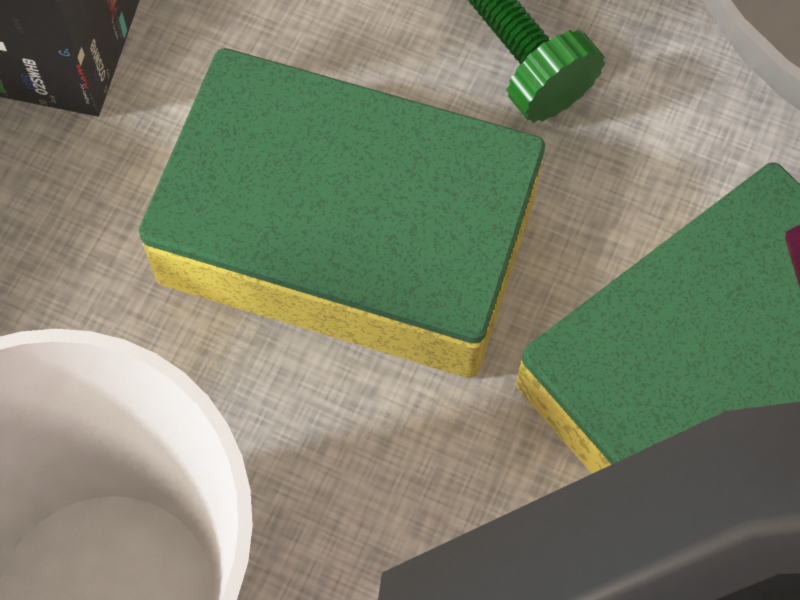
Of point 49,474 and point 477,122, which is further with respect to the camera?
point 477,122

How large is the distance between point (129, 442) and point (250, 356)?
58mm

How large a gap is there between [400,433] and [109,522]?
0.08 meters

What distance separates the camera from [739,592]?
192 millimetres

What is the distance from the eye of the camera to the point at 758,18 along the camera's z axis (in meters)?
0.44

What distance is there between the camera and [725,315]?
1.270 ft

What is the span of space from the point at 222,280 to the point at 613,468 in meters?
0.22

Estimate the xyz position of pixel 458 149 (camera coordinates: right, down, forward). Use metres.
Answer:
(0.016, -0.041, 0.398)

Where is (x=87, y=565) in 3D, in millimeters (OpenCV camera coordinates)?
(-81, 69, 382)

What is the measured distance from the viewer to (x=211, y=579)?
381 millimetres

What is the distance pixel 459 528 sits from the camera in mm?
391

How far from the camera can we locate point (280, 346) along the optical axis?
1.347ft

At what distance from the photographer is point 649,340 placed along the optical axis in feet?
1.26

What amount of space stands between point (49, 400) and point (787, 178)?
20.6cm

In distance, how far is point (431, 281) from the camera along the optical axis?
382 mm

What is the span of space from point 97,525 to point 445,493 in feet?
0.30

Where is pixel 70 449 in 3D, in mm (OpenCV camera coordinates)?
(-82, 37, 365)

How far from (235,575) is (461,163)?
142 mm

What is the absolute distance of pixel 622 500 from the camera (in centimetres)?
19.0
